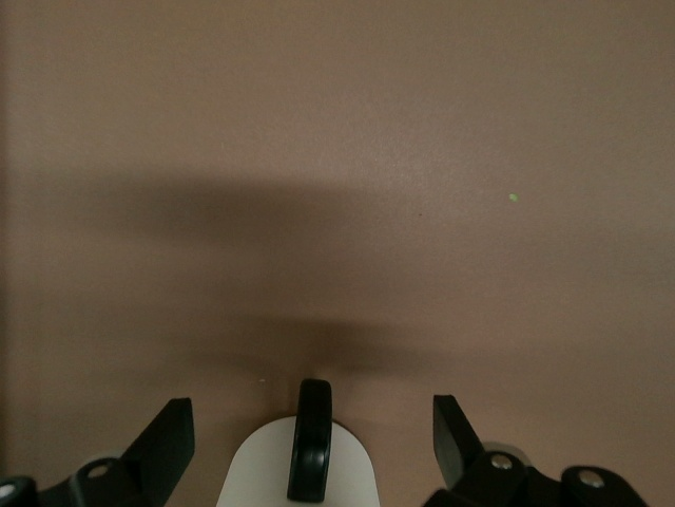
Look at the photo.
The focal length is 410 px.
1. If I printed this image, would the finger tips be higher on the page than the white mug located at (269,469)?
Yes.
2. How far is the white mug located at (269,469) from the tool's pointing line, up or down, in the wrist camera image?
5.0 centimetres down.
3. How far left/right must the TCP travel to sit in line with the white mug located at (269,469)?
2.4 centimetres to the left.
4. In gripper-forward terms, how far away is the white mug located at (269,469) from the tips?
3.1 centimetres.
